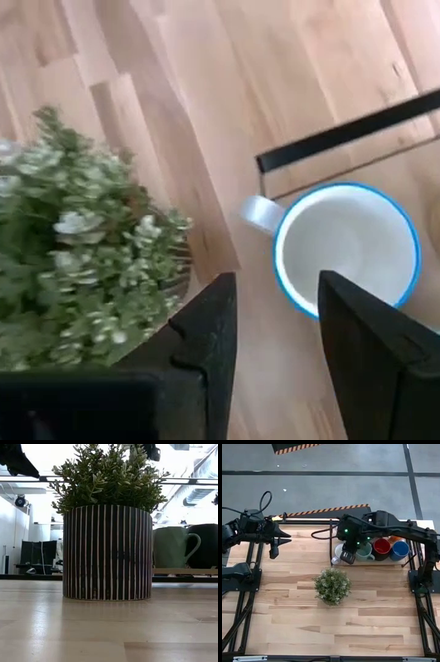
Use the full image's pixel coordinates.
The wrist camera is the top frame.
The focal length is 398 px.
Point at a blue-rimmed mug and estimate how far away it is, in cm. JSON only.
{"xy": [349, 250], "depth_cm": 24.9}
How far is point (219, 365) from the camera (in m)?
0.066
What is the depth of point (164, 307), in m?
0.231
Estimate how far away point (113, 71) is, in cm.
41.0
